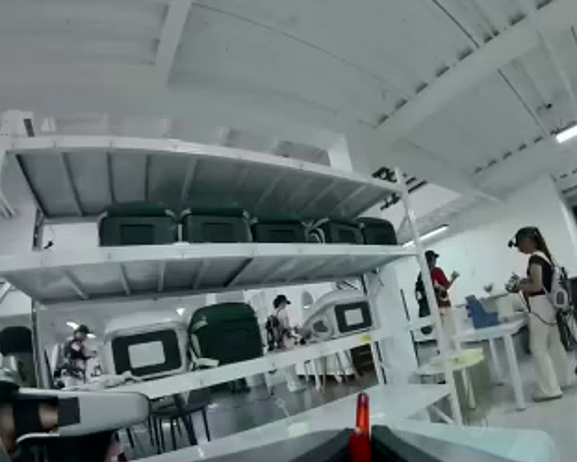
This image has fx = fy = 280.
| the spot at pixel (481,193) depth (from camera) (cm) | 378 |
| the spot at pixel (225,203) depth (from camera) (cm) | 125 |
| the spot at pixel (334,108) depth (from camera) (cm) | 255 |
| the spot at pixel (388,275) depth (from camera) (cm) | 195 |
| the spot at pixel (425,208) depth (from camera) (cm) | 451 |
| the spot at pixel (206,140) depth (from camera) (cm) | 295 |
